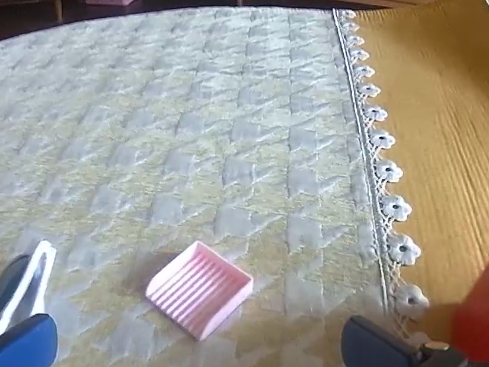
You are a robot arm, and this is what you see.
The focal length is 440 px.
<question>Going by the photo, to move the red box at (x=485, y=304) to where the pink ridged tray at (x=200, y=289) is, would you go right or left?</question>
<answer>Left</answer>
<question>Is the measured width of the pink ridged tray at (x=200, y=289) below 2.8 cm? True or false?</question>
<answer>False</answer>
